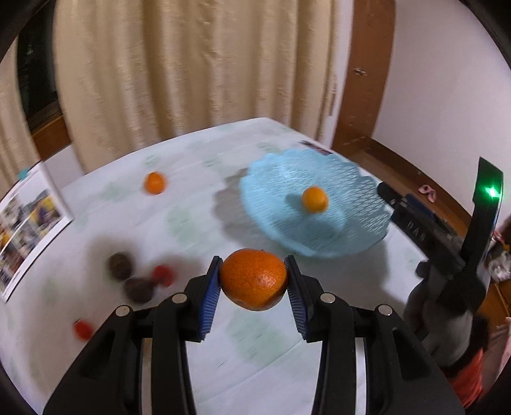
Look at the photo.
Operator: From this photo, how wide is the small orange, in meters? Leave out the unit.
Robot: 0.041
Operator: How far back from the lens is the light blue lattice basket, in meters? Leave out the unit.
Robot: 0.266
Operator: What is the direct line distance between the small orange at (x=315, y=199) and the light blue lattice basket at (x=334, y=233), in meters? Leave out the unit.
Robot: 0.057
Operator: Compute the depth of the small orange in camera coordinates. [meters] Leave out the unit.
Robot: 0.276
